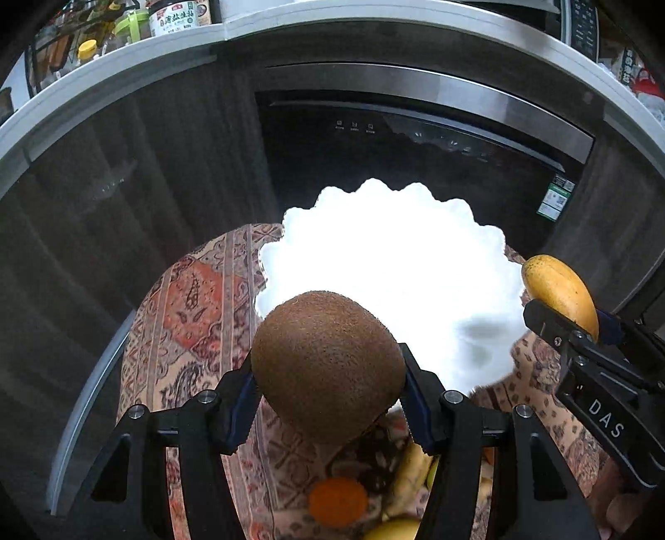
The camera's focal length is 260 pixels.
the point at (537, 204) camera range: 31.0 centimetres
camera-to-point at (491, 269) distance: 26.0 centimetres
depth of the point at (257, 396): 9.0 centimetres
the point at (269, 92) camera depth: 36.9 centimetres
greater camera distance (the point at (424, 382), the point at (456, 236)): the point at (456, 236)
